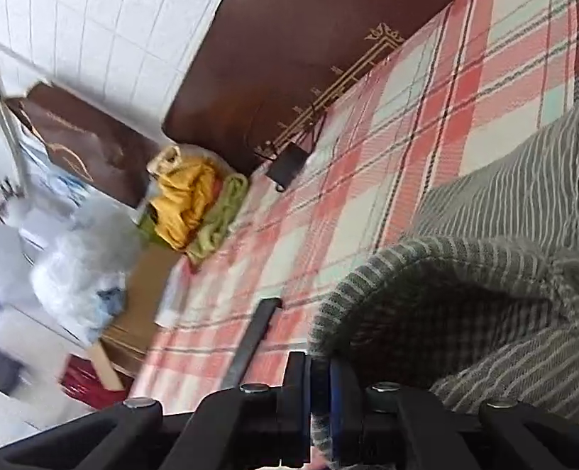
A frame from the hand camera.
> If I'm looking through this camera, how far away is the dark brown headboard at (307, 12)?
72.1 centimetres.
> If I'm looking through this camera, how far away is the white plastic bag at (80, 274)?
150.8 centimetres.
> If I'm looking through this camera, how far away is the spot at pixel (233, 40)?
84.4 centimetres.
> If I'm looking through this camera, how far away is the spot at pixel (250, 258)?
83.2 centimetres.
> If I'm looking through this camera, how far away is the spot at pixel (132, 115)?
124.3 centimetres.
